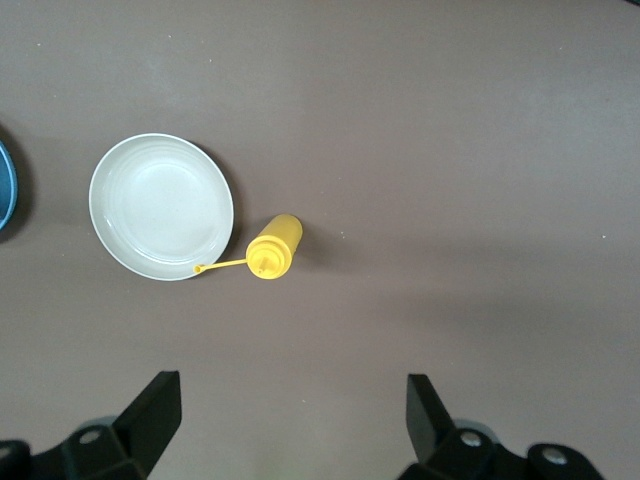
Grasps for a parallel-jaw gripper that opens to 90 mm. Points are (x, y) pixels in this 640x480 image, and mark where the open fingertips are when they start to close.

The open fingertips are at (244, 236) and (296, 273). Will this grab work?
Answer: Yes

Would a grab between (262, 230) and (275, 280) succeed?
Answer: Yes

